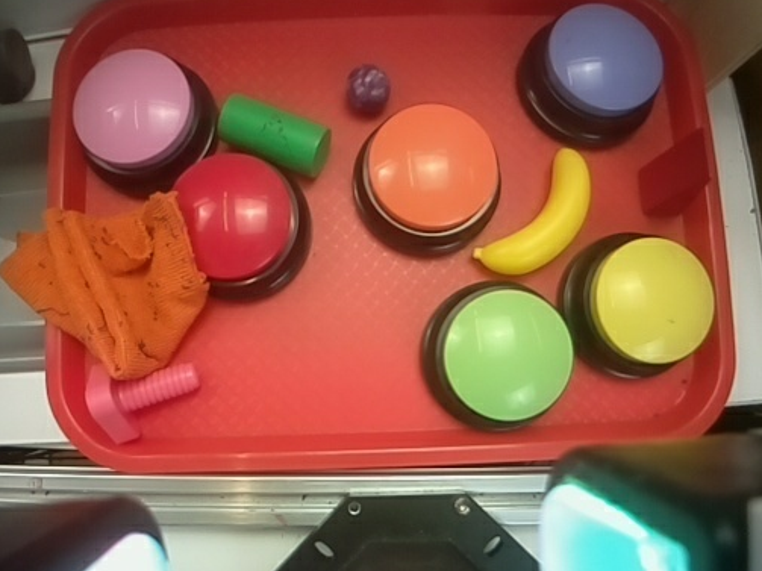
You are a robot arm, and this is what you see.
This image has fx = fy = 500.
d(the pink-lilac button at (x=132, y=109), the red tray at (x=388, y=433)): 24 cm
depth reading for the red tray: 30 cm
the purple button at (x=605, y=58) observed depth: 28 cm
